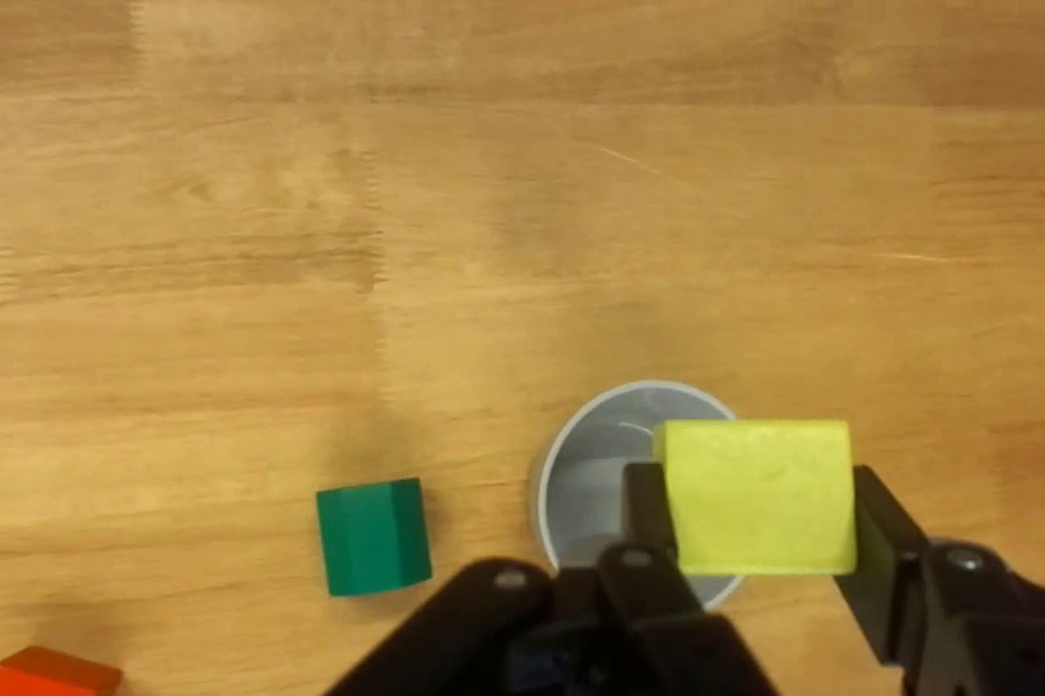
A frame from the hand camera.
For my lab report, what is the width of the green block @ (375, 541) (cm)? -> 3.6 centimeters
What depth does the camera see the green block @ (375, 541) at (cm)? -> 30.0 centimeters
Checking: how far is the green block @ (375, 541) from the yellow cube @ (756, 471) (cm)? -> 17.9 centimeters
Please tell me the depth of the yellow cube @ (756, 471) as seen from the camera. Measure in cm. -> 16.0 centimeters
